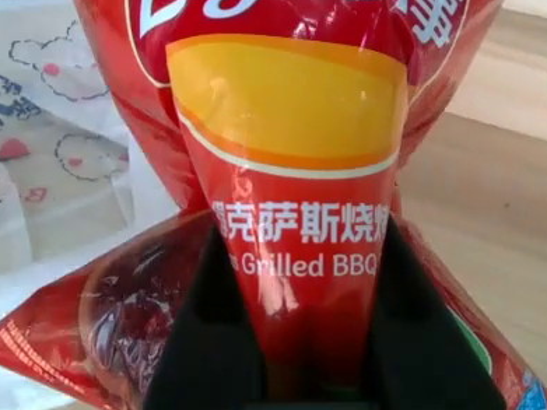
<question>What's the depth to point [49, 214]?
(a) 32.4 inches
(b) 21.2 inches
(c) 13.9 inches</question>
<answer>c</answer>
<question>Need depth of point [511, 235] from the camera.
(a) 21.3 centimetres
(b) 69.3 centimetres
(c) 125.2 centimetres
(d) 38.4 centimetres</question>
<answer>d</answer>
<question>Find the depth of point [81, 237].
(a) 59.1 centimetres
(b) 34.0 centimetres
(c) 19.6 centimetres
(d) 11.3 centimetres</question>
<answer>b</answer>
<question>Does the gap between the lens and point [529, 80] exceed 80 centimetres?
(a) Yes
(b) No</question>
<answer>b</answer>
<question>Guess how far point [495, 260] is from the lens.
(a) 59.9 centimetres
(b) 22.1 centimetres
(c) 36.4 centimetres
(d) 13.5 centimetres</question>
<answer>c</answer>
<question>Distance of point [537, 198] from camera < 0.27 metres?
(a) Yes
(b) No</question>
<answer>b</answer>
